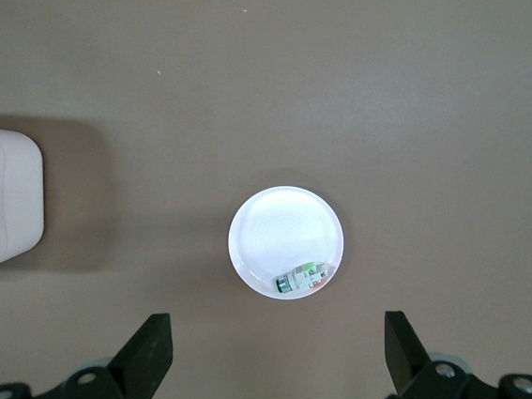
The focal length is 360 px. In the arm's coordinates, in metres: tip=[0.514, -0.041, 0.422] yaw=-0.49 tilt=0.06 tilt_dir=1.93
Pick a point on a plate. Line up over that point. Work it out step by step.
Plate: pixel (284, 230)
Spot straight below the gripper: (304, 203)
Gap right in the picture ≈ -0.033 m
Gap up in the picture ≈ -0.044 m
Picture right, in the arm's axes = (cos(yaw), sin(yaw)) = (cos(-0.49), sin(-0.49)) = (0.882, -0.471)
Picture up, in the arm's axes = (-sin(yaw), cos(yaw)) = (0.471, 0.882)
Move = gap right × picture right + gap up × picture up = -0.033 × (0.882, -0.471) + (-0.044) × (0.471, 0.882) = (-0.050, -0.023) m
Goal = tip + move = (0.514, -0.041) + (-0.050, -0.023) = (0.464, -0.064) m
Length of the move = √((-0.050)² + (-0.023)²) = 0.055 m
Already lined up (within 0.02 m)? 0.055 ≥ 0.02, so no
